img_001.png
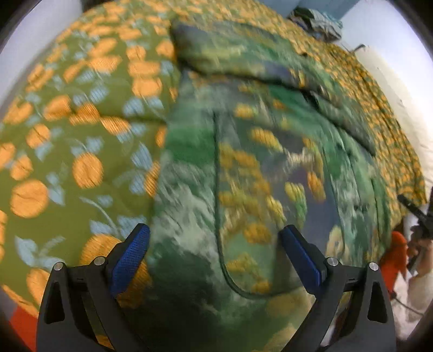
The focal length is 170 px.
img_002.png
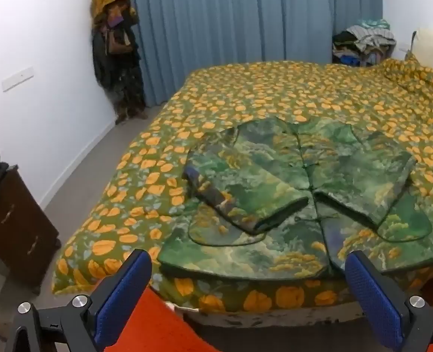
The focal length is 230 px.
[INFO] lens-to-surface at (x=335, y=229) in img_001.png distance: 11.9 centimeters
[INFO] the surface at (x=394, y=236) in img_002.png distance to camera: 31.2 centimeters
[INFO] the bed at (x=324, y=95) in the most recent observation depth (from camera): 102.0 centimeters
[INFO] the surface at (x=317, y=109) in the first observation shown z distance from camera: 19.6 centimeters
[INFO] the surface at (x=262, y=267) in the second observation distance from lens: 32.3 centimeters
